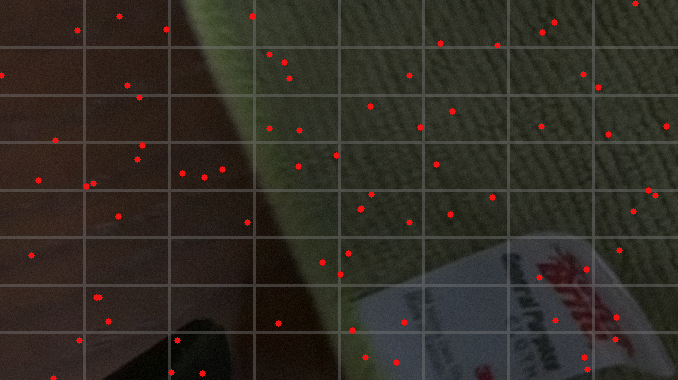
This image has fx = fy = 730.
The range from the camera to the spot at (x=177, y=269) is 0.110 metres.
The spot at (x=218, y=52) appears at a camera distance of 0.105 metres.
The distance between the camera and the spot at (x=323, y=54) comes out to 0.104 metres.
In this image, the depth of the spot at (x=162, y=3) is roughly 0.108 metres.
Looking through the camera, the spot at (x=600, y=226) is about 0.098 metres away.
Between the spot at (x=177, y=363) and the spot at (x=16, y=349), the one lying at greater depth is the spot at (x=16, y=349).
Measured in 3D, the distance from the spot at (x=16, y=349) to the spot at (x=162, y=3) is 0.053 metres.
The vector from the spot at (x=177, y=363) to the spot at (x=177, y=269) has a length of 0.022 metres.
